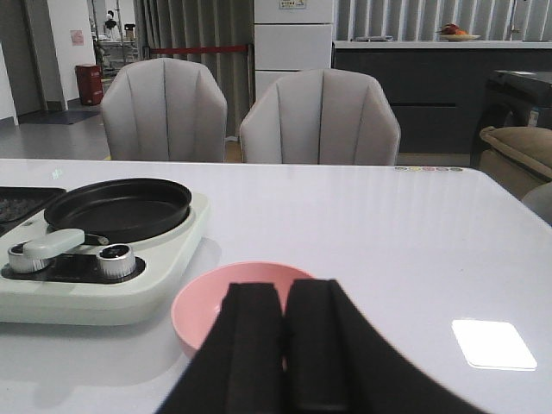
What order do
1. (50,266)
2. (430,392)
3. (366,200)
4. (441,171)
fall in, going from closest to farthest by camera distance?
(430,392), (50,266), (366,200), (441,171)

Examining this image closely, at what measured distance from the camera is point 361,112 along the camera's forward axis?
4.248 feet

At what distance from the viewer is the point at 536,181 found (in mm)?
1305

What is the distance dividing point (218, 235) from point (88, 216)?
17.0cm

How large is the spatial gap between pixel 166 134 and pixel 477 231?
1.455 metres

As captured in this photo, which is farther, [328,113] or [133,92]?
[133,92]

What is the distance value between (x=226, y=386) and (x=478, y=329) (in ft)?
1.337

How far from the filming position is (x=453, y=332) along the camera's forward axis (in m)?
0.407

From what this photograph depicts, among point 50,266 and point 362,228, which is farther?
point 362,228

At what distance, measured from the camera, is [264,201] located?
28.37 inches

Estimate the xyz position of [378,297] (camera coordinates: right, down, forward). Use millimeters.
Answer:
(113, 108, 460)

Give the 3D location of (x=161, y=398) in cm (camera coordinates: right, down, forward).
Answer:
(-8.8, 15.8, 33.5)

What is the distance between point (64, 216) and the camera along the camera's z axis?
1.658ft

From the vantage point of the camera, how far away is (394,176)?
0.841 m

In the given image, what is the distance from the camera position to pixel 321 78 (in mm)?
1365

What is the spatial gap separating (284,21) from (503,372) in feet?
10.220

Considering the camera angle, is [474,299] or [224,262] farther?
[224,262]

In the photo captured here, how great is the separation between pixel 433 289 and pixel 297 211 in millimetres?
261

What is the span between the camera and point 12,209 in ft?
1.806

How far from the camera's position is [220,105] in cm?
170.1

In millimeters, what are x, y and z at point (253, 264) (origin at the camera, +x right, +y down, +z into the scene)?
(-20, 64, 406)

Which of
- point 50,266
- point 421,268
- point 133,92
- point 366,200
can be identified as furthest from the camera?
point 133,92

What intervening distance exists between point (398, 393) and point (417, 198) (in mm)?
703
